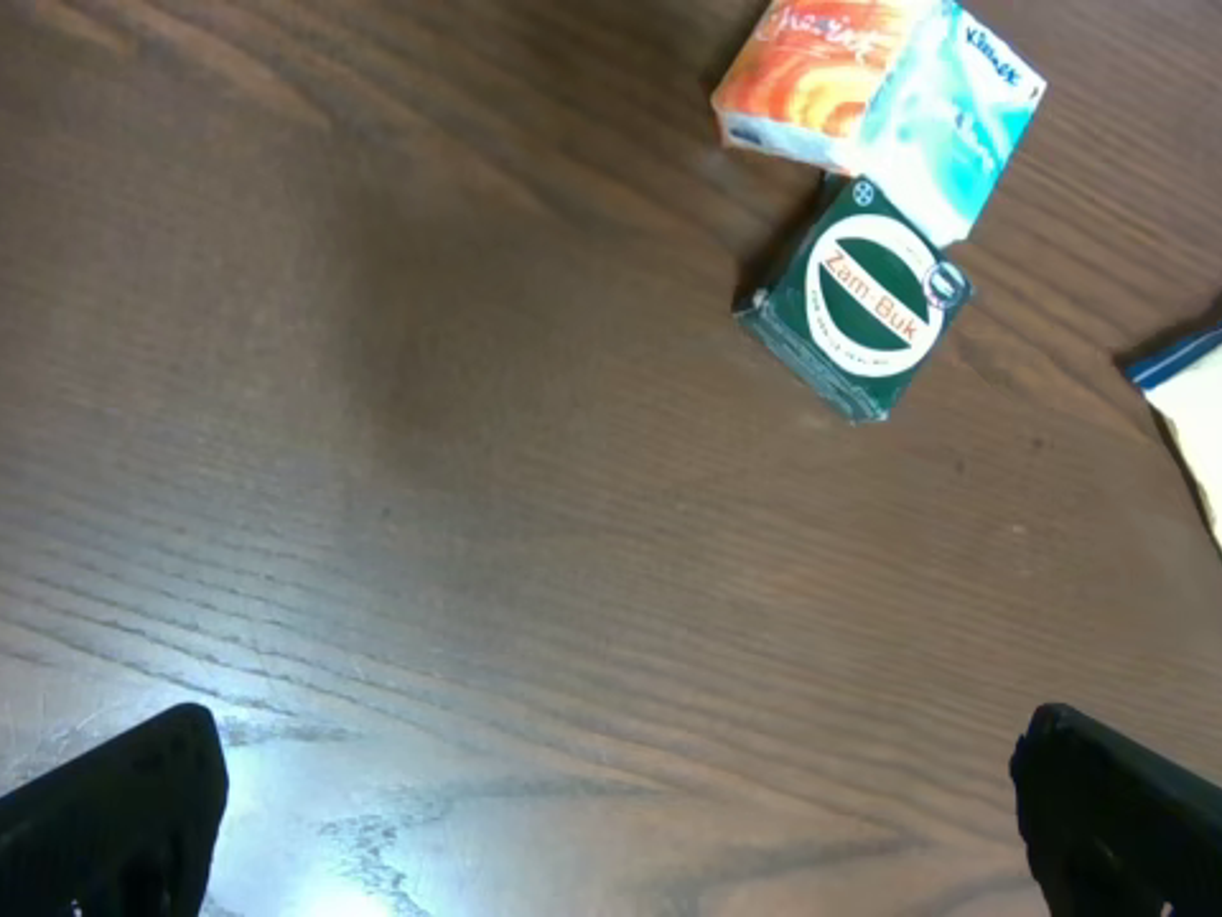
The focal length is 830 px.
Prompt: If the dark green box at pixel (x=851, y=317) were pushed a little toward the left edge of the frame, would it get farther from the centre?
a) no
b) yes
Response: a

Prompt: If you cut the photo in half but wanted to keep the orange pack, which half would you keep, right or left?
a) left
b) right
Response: b

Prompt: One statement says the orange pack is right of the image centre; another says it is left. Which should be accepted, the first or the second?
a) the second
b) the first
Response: b

